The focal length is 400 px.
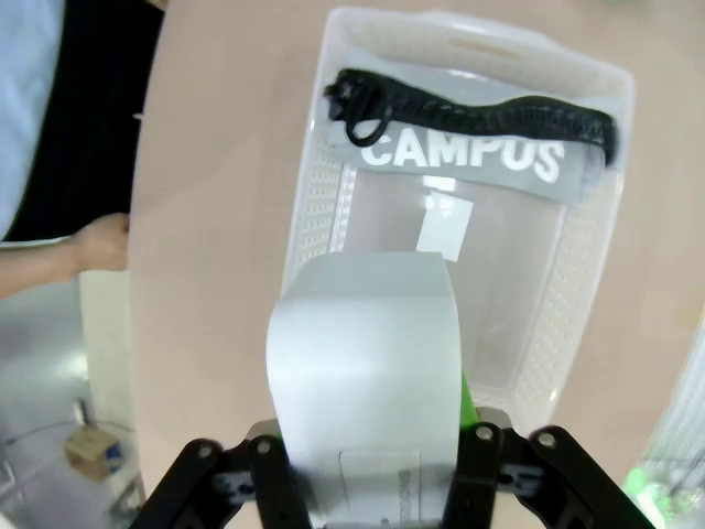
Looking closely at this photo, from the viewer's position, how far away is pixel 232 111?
0.329m

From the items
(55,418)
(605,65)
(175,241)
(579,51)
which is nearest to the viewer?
(605,65)

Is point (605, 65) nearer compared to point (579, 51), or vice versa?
point (605, 65)

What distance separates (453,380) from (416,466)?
28 millimetres

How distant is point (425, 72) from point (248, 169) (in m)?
0.172

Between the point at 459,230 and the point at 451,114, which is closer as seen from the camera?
the point at 451,114

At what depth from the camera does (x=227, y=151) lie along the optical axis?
1.105 ft

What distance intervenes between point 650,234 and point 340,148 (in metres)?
0.278

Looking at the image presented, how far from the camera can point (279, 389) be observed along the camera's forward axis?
93mm

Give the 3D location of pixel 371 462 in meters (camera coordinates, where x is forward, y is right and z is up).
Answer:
(0.097, 0.005, -0.050)

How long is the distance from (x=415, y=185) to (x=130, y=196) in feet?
1.239

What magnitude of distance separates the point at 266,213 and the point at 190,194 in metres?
0.081

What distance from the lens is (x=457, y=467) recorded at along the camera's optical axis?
0.089 m

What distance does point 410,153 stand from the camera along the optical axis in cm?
28.0

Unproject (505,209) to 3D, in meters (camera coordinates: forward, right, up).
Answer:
(0.304, 0.123, 0.049)

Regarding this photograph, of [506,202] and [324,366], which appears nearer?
[324,366]

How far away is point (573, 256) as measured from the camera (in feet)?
0.875

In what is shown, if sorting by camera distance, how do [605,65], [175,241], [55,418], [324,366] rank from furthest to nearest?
1. [55,418]
2. [175,241]
3. [605,65]
4. [324,366]

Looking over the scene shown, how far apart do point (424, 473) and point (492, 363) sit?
0.252 m

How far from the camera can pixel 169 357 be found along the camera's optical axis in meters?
0.385

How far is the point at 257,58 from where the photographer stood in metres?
0.317

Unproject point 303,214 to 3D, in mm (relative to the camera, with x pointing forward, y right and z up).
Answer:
(261, -32, 37)

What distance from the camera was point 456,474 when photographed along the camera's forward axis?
0.284 ft
